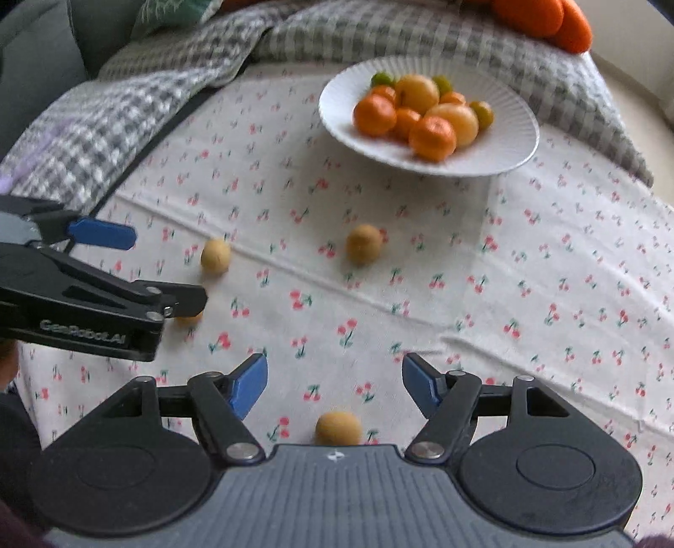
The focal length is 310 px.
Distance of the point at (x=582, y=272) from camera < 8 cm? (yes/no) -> No
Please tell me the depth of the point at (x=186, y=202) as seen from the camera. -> Approx. 27.9 cm
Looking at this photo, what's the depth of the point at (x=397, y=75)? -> Approx. 29.2 cm
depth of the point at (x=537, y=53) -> Approx. 26.2 cm
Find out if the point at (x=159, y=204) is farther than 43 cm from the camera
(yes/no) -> No
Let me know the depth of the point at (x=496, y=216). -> Approx. 23.7 cm
